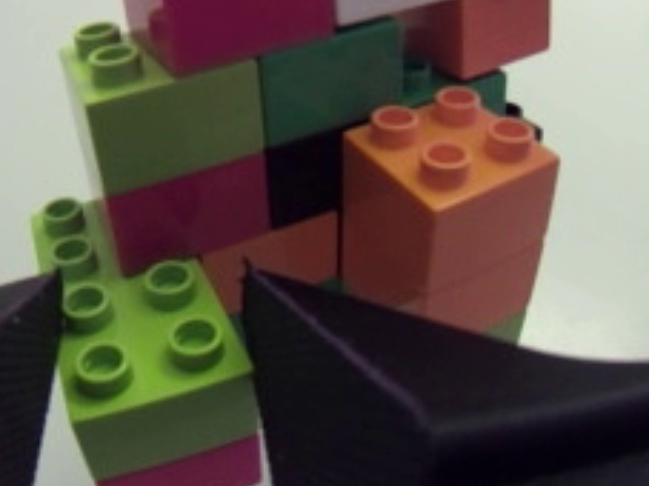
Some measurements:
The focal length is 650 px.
### Can you see whether point (135, 315) or point (438, 481) is farther from the camera?
point (135, 315)

### Distance from point (135, 315) to point (438, 481) (m)? Roughly is fine.
0.08

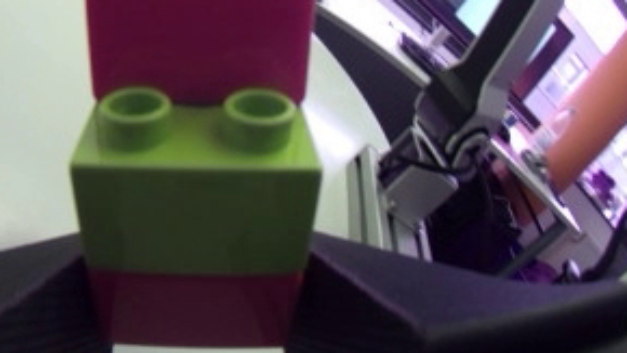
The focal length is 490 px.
### Can you see whether point (548, 267) or point (604, 87) is farther from the camera?
point (548, 267)

### Distance from point (548, 267) to point (604, 87) (m)? Roughly is fine.
1.15

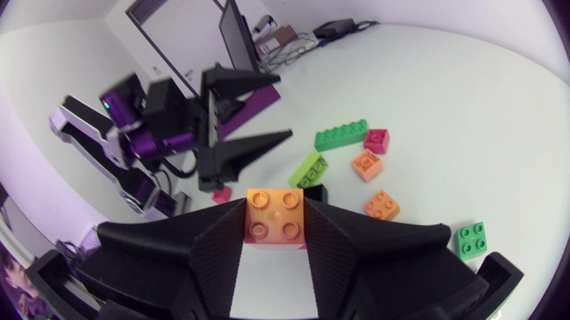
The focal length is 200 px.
### Can you see whether point (223, 25) or point (215, 199) is farther from the camera?
point (223, 25)

### Distance from point (215, 199) to point (131, 101) (m)? Roughly is fine.
0.26

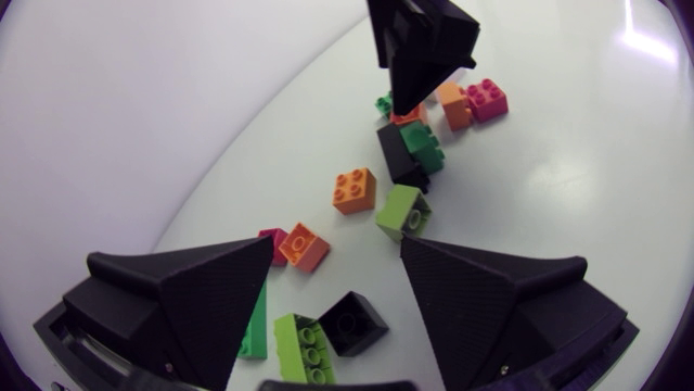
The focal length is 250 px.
### Can you see whether point (182, 166) or point (516, 196) is farther from the camera?
point (182, 166)

### Distance from point (530, 232) to point (300, 45) (m)? Roughly is fine.
0.67

